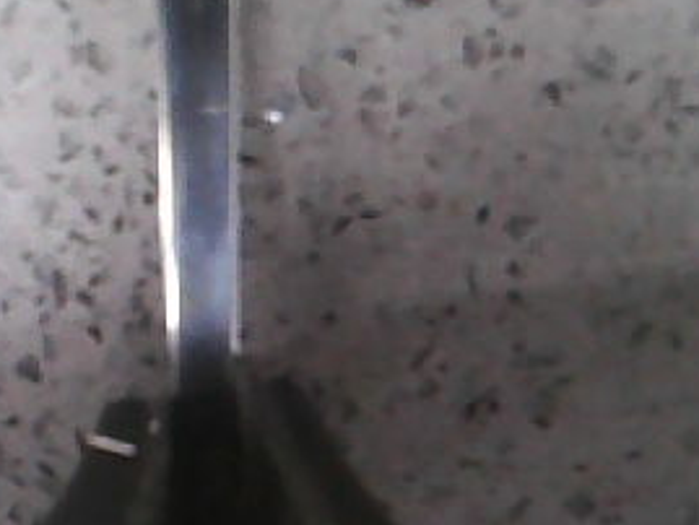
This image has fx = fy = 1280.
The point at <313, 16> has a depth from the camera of 12.1 centimeters.
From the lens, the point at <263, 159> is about 12.3 centimeters away.
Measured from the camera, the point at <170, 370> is 12.4 centimeters away.
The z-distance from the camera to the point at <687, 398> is 13.5 centimeters.
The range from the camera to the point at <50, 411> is 12.5 centimeters.
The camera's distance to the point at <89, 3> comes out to 11.7 centimeters.
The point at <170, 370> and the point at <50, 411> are 1.3 centimeters apart.
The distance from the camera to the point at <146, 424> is 10.7 centimeters.
